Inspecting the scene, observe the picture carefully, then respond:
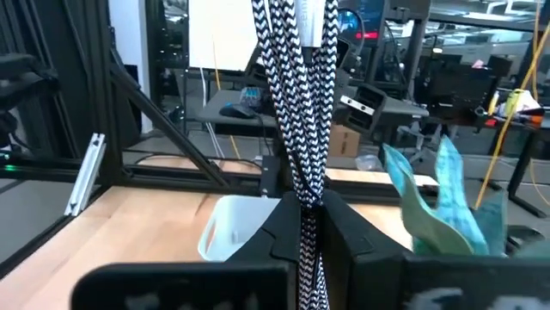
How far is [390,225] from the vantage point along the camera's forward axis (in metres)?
0.521

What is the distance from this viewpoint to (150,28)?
3.142 m

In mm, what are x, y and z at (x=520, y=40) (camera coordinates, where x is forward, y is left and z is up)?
(3201, -2785, 1334)

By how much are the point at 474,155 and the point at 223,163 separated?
12.042 feet

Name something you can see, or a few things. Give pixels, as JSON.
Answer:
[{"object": "silver-grey cable", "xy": [296, 102]}]

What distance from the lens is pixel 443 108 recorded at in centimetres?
207.1

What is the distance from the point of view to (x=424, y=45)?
3.223 m

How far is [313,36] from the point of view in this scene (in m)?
0.084

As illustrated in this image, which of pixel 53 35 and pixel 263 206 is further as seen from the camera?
pixel 53 35

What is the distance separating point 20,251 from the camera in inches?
14.52

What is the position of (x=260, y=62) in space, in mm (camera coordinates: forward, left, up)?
(351, 25, 117)

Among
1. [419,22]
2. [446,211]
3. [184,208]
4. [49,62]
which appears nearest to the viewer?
[446,211]

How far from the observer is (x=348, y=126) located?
37.9 cm

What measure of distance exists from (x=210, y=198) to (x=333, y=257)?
50.7 cm

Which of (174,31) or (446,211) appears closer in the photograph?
(446,211)

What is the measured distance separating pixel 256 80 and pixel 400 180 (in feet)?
0.708

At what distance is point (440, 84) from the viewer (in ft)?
6.646

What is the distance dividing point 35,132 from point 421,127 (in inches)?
147.50
